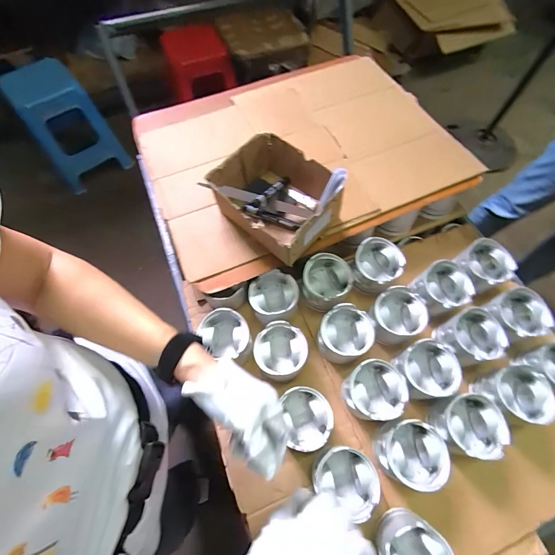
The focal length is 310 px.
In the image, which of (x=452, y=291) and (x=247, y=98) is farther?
(x=247, y=98)

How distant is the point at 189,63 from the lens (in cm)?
157.7

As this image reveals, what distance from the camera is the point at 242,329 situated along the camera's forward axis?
1.860ft

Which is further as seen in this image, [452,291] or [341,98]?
[341,98]

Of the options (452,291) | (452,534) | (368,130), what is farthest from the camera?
(368,130)

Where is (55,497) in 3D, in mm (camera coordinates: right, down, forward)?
(-149, 148, 208)

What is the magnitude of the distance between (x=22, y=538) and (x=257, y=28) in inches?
71.09

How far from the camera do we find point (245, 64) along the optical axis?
147.0 centimetres

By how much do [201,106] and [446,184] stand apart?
61.3 centimetres

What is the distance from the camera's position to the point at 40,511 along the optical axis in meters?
0.195

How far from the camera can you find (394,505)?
506 millimetres

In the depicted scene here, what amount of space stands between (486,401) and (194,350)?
483 mm

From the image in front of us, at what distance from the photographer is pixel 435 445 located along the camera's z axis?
48.1 centimetres

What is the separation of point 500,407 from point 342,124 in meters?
0.652

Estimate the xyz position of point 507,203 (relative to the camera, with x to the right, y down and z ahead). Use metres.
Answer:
(0.778, -0.252, 1.048)

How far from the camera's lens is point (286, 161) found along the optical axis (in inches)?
23.78

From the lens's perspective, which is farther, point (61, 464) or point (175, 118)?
point (175, 118)

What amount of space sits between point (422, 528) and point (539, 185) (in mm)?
987

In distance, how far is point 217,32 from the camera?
4.600 feet

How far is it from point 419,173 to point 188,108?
57.8 centimetres

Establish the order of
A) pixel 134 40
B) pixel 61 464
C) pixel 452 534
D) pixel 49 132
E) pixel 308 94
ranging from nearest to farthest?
pixel 61 464, pixel 452 534, pixel 308 94, pixel 49 132, pixel 134 40

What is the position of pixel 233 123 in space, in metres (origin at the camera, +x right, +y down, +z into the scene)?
(-0.112, -0.389, 0.782)

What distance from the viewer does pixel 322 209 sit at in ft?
1.677
